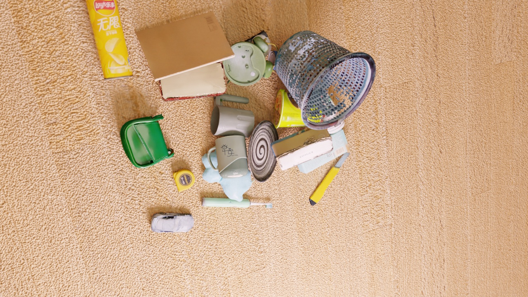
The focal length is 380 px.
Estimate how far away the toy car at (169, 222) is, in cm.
106.6
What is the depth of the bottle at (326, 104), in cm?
114.9
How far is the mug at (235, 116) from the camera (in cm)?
105.5
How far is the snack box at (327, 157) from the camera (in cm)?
118.7
